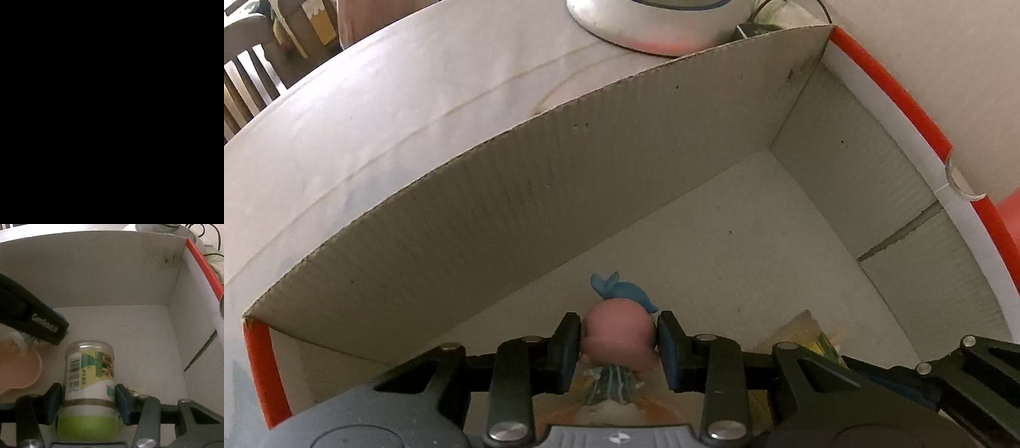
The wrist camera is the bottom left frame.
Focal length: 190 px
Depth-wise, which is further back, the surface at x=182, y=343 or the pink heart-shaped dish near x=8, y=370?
surface at x=182, y=343

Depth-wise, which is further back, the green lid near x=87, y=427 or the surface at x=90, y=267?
surface at x=90, y=267

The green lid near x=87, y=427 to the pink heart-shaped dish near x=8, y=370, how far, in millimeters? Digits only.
116

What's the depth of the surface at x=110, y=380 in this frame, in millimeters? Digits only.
127

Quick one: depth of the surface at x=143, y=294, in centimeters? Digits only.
24.0

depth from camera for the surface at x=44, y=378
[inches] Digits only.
7.5

